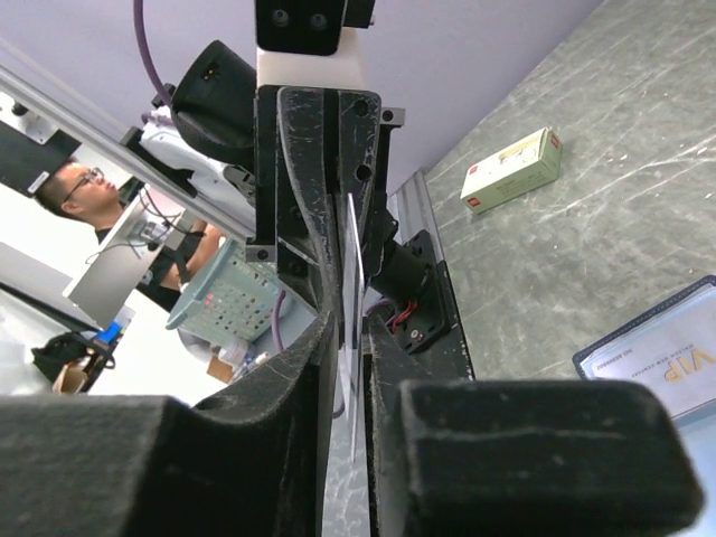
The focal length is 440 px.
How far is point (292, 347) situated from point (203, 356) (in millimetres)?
3283

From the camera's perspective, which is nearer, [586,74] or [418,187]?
[586,74]

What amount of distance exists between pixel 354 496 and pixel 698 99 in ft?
1.551

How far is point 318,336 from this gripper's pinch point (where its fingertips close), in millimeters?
35

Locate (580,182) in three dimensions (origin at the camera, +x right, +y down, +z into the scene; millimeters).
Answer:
(209, -81, 427)

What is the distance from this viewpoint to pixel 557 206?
0.434 m

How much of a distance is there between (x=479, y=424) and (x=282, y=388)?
0.056 m

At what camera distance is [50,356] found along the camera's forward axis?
8.746ft

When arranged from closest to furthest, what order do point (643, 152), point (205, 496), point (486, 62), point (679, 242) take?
1. point (205, 496)
2. point (679, 242)
3. point (643, 152)
4. point (486, 62)

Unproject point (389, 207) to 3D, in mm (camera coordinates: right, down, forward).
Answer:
(42, -103, 783)

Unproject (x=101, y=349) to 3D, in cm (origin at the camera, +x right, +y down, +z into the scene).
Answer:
(-168.2, 53.4, 276.5)

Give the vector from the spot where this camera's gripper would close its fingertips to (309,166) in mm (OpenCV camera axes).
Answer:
(-24, -63, 56)

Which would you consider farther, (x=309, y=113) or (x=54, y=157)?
(x=54, y=157)

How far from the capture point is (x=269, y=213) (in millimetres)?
240

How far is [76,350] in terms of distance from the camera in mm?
2718

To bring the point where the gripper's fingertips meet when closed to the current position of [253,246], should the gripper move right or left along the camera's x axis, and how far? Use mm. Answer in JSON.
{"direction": "left", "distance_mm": 60}

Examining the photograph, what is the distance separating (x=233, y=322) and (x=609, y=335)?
2.418ft

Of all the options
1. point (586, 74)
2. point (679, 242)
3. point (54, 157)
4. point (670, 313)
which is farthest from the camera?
point (54, 157)

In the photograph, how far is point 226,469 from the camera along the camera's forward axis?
0.049 m

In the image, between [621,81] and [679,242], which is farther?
[621,81]

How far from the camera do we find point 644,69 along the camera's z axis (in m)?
0.445

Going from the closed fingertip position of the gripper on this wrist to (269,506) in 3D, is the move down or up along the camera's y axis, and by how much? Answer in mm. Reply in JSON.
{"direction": "down", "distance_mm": 18}

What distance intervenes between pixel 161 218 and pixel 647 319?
957 millimetres

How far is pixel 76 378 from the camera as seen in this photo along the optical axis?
2.563 metres

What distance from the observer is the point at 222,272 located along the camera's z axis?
823 mm

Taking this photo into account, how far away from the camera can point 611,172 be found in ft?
1.318

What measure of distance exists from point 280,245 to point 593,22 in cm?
58.8
